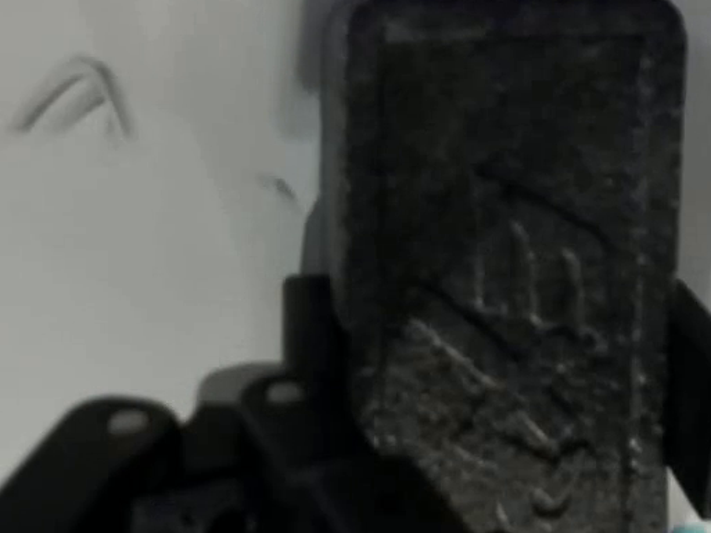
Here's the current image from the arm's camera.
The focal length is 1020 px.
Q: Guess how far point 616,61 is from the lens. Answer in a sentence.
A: The camera is separated from point 616,61 by 14.0 centimetres.
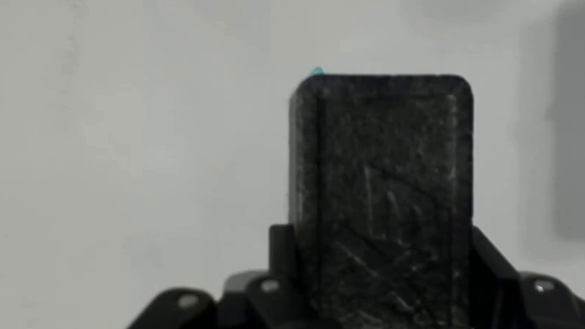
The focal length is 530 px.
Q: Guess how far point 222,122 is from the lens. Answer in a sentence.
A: The camera is separated from point 222,122 by 30.5 centimetres.
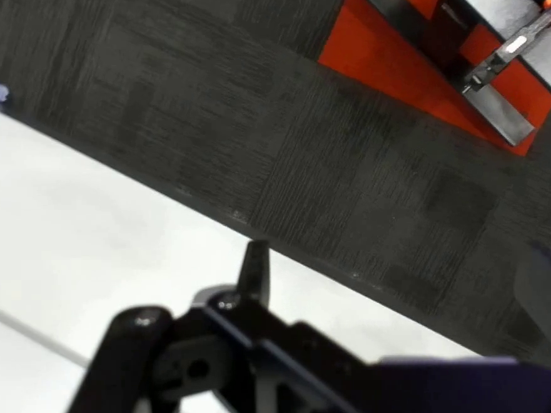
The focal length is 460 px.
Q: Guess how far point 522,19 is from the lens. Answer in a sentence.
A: The camera is separated from point 522,19 by 43.5 centimetres.
